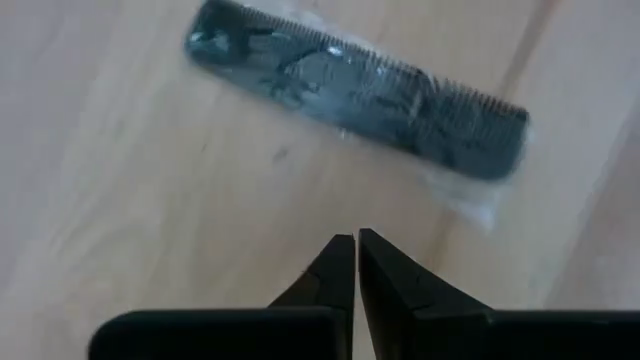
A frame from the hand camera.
Prompt: distance camera the point at (78, 217)
Give it in m.
Response: 0.126 meters

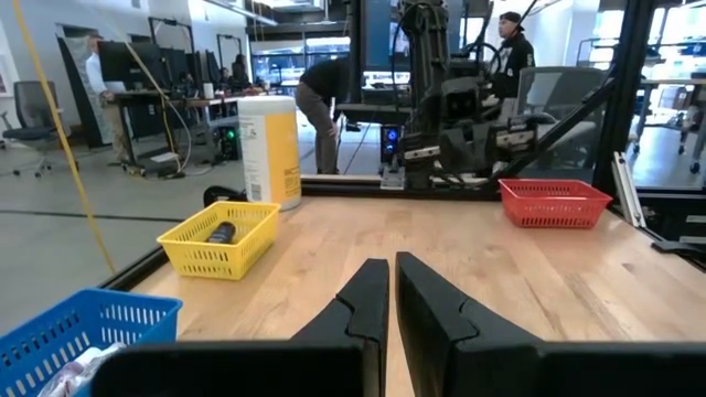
Prompt: distance camera the point at (73, 210)
Give it in m.
Response: 2.826 meters

